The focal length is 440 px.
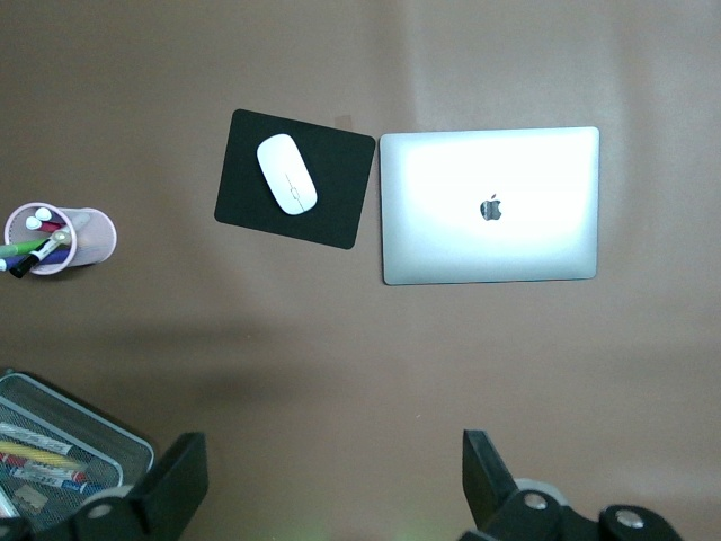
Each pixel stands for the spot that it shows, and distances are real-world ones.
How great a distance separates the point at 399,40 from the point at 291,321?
42.7cm

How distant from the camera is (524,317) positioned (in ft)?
2.091

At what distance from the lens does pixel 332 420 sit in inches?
26.15

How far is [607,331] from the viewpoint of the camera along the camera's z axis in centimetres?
63.6

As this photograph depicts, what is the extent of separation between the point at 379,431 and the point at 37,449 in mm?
497

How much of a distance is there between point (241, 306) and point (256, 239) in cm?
10.2

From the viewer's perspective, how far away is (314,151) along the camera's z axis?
0.619 meters

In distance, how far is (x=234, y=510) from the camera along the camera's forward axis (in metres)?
0.685

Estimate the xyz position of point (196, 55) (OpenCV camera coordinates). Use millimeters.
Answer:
(-236, -309, 610)

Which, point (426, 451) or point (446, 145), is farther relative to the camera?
point (426, 451)

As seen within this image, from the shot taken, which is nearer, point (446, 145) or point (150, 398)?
point (446, 145)

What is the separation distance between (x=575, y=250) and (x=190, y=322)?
57.2 cm

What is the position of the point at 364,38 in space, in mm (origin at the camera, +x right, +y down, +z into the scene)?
(1, -327, 601)

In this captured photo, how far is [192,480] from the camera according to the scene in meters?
0.137

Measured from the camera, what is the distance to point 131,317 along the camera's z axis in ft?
2.153

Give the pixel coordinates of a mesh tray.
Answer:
(107,433)

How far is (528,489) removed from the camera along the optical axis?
0.352 feet
